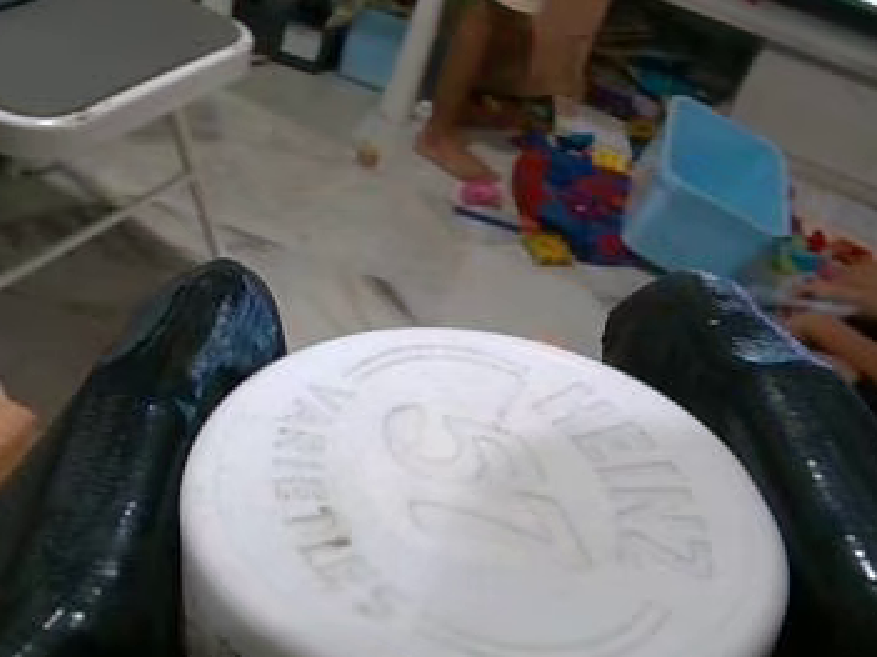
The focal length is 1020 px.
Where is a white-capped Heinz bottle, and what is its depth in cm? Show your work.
Location: (483, 550)
Edges: (183, 600), (788, 600)
Size in the image = 788 − 183 = 605 px
Physical size ≈ 3.5 cm
Depth = focal length × physical size ÷ size in the image = 1020 × 3.5 ÷ 605 = 5.9 cm
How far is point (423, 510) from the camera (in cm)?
6.2
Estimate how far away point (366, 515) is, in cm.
6.1
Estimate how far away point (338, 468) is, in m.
0.064
